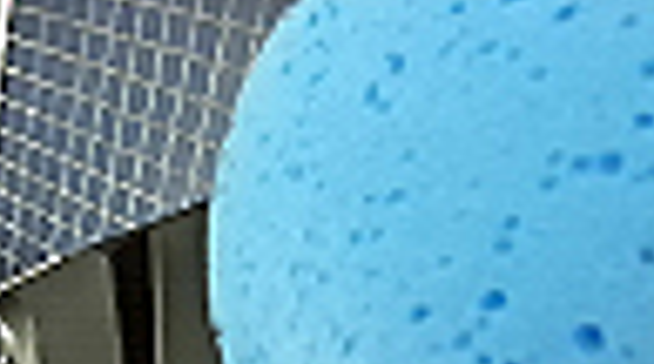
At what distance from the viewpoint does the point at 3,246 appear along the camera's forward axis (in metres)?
0.982

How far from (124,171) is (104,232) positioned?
10.0 centimetres

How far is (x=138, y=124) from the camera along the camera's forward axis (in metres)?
0.827

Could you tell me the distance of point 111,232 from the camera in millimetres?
858

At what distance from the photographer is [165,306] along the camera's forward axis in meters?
0.532

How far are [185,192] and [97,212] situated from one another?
17.5 centimetres

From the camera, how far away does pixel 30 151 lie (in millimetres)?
938

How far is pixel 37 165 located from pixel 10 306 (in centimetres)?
40.1

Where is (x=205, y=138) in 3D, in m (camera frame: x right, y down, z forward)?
(-0.158, -0.056, 0.772)

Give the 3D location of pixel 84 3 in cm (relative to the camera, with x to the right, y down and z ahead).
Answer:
(-34.9, -25.5, 87.0)

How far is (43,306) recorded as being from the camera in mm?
567

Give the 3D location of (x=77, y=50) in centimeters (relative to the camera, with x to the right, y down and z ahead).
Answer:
(-36.6, -19.1, 88.1)

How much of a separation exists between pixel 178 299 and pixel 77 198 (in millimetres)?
443

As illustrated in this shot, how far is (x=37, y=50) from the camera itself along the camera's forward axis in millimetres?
923

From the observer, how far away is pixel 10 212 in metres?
0.970

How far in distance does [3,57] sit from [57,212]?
10.58 inches

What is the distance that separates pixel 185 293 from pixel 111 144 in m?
0.404

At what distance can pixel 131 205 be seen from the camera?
83.7cm
